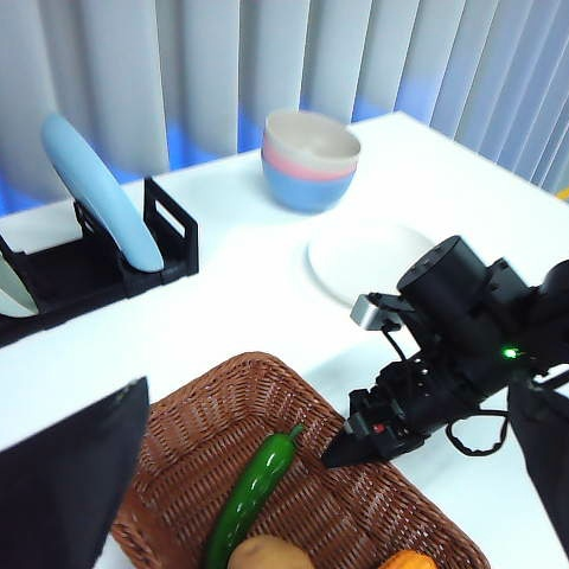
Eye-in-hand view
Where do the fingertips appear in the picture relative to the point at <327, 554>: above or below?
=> above
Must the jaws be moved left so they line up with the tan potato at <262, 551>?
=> yes
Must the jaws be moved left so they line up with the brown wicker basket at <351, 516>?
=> no
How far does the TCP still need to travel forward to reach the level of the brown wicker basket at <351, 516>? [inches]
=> 10.2 inches
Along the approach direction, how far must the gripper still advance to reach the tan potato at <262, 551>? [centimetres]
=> 17.9 centimetres
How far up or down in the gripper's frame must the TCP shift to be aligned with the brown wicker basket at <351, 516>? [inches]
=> down: 11.2 inches
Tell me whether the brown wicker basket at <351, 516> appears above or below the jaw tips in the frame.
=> below
